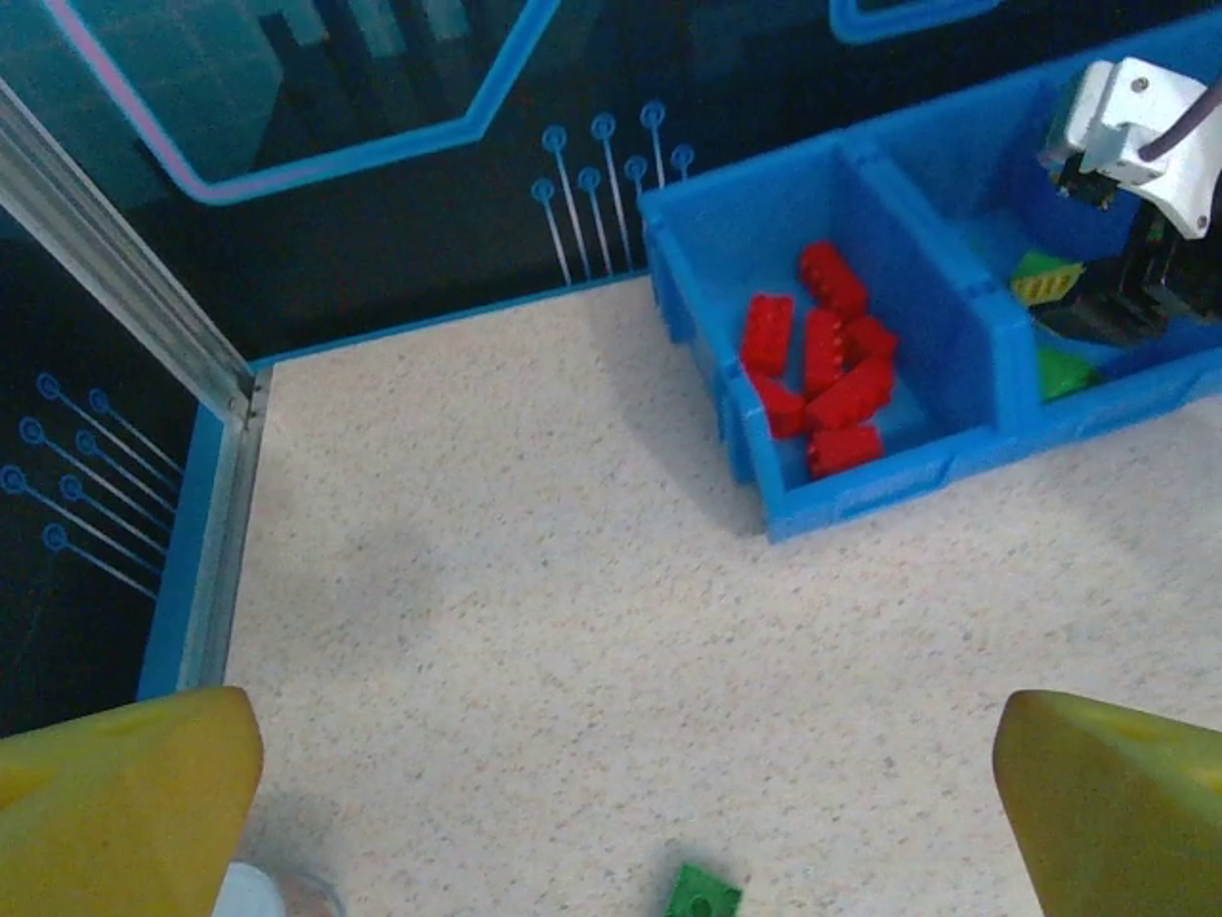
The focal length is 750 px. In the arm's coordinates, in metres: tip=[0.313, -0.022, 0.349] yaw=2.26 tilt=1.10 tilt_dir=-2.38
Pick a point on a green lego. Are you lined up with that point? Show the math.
Green lego: at (707, 889)
Spot straight below the gripper: below the picture
Offset right in the picture ~ -0.004 m
Offset up in the picture ~ 0.015 m
Picture right, in the arm's axes = (cos(yaw), sin(yaw)) = (cos(2.26), sin(2.26)) = (-0.636, 0.772)
Picture up, in the arm's axes = (-sin(yaw), cos(yaw)) = (-0.772, -0.636)
Move = offset right * picture right + offset up * picture up = -0.004 * (-0.636, 0.772) + 0.015 * (-0.772, -0.636) = (-0.009, -0.013) m
Target = tip + move = (0.313, -0.022) + (-0.009, -0.013) = (0.304, -0.035) m
Length of the move = sqrt((-0.009)**2 + (-0.013)**2) = 0.016 m
Lined up (within 0.02 m)? 0.016 < 0.02, so yes
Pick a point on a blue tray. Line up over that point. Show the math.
Blue tray: at (927, 230)
Spot straight below the gripper: below the picture
Offset right in the picture ~ 0.154 m
Offset up in the picture ~ 0.347 m
Picture right, in the arm's axes = (cos(yaw), sin(yaw)) = (cos(2.26), sin(2.26)) = (-0.636, 0.772)
Picture up, in the arm's axes = (-sin(yaw), cos(yaw)) = (-0.772, -0.636)
Move = offset right * picture right + offset up * picture up = 0.154 * (-0.636, 0.772) + 0.347 * (-0.772, -0.636) = (-0.366, -0.102) m
Target = tip + move = (0.313, -0.022) + (-0.366, -0.102) = (-0.053, -0.124) m
Length of the move = sqrt((-0.366)**2 + (-0.102)**2) = 0.380 m
Lined up to begin with (within 0.02 m)? 0.380 >= 0.02, so no
